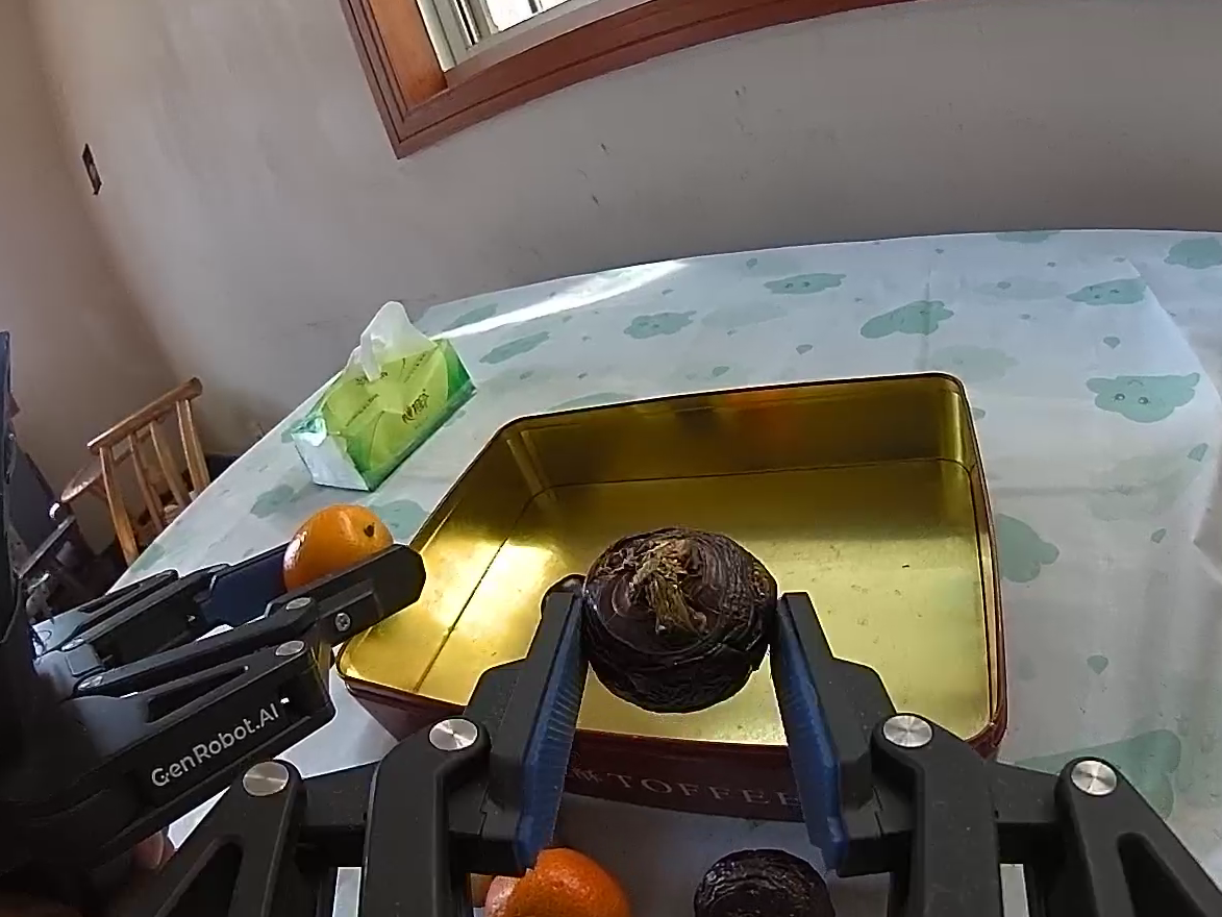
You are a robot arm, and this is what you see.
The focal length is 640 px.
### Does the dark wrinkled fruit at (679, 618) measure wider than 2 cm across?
Yes.

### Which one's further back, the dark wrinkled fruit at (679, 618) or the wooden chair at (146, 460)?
The wooden chair.

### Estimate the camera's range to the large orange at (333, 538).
Around 17.3 cm.

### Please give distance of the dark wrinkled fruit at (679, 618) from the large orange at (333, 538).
Around 12.5 cm.

